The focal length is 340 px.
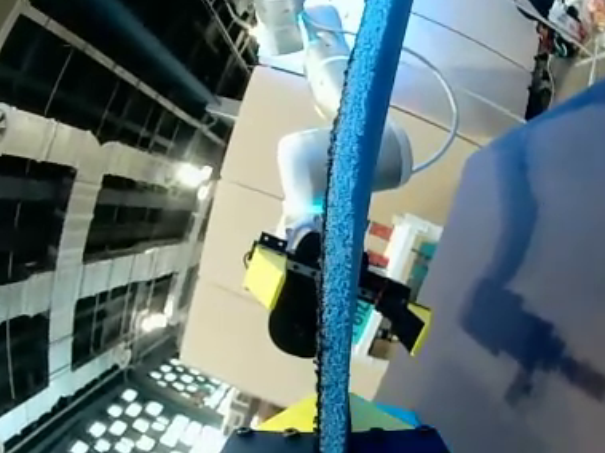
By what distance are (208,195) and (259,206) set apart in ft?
19.316

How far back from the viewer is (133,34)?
4.349 metres

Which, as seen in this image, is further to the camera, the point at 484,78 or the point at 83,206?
the point at 83,206

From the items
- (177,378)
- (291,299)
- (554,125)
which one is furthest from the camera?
(177,378)

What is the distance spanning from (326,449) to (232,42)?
28.656 ft

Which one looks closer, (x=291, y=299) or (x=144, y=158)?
(x=291, y=299)

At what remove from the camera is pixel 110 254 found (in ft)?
19.984

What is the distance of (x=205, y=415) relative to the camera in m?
6.622

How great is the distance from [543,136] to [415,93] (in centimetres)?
163.9

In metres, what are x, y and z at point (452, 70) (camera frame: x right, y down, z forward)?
(0.991, -1.106, 1.989)

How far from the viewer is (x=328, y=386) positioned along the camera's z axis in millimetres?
67

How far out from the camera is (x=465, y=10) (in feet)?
6.262

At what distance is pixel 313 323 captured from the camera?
0.286m

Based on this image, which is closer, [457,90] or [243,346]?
[457,90]

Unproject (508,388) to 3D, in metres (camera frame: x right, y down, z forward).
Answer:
(0.263, 0.204, 0.338)

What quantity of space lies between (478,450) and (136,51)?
650.5 centimetres

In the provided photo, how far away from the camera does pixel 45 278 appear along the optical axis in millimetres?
4335

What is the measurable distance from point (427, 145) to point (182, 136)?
637.0 centimetres

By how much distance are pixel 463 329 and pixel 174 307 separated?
817.2 cm

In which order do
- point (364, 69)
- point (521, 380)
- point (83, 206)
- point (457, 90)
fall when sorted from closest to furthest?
point (364, 69), point (521, 380), point (457, 90), point (83, 206)

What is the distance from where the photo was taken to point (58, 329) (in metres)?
4.761

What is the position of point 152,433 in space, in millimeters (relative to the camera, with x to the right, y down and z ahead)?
(-3478, 4409, 5928)

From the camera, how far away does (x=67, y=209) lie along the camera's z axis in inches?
176.26
